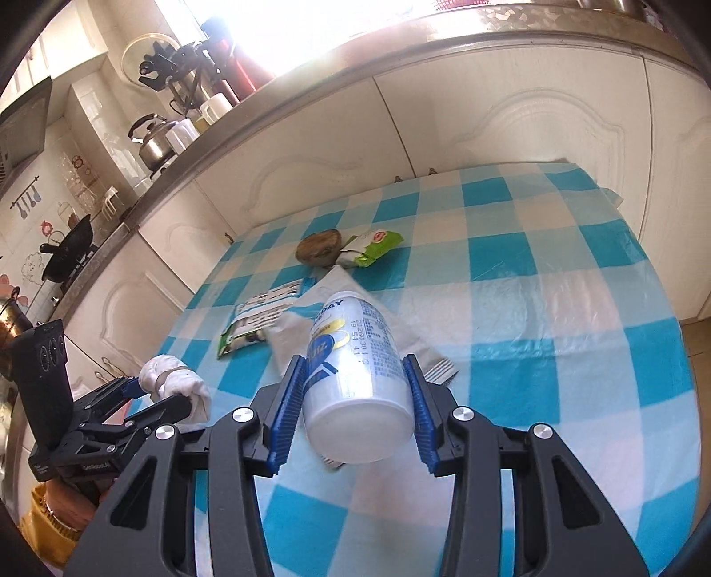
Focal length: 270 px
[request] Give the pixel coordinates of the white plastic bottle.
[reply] (356, 369)
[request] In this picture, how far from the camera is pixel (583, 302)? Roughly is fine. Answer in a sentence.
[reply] The range from the camera to pixel (583, 302) is 14 centimetres.
